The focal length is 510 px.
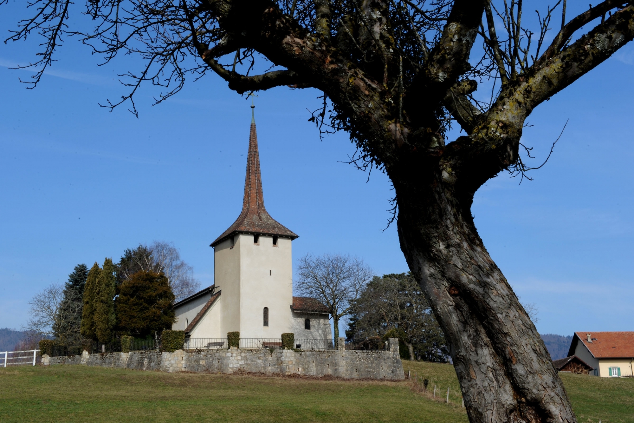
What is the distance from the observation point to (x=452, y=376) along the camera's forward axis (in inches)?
1340

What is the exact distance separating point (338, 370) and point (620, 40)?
97.7 ft

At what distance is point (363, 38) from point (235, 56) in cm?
129

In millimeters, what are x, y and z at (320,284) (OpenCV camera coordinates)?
(273, 5990, 42062)

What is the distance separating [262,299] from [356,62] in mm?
35093

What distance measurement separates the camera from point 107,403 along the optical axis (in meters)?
18.2

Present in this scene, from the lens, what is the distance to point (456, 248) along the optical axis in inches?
141

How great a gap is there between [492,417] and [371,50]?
297 centimetres

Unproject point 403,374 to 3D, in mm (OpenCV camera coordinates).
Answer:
(5536, 10383, 32688)

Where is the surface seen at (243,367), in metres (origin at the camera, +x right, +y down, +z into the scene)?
(-4.33, 9.20, 30.20)

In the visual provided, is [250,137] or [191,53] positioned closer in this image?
[191,53]

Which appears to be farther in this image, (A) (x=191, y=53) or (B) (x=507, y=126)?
(A) (x=191, y=53)

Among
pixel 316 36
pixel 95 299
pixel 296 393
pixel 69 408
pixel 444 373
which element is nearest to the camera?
pixel 316 36

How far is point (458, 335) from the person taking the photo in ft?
11.6

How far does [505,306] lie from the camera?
11.3 ft

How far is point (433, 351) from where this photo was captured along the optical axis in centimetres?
5444

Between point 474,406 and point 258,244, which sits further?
point 258,244

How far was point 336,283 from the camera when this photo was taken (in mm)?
41969

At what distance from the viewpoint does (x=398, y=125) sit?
147 inches

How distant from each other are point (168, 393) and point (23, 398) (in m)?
5.74

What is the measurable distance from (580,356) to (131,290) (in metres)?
47.4

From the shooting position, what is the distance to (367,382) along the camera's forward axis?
30.2m

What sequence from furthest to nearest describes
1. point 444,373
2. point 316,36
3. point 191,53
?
point 444,373
point 191,53
point 316,36
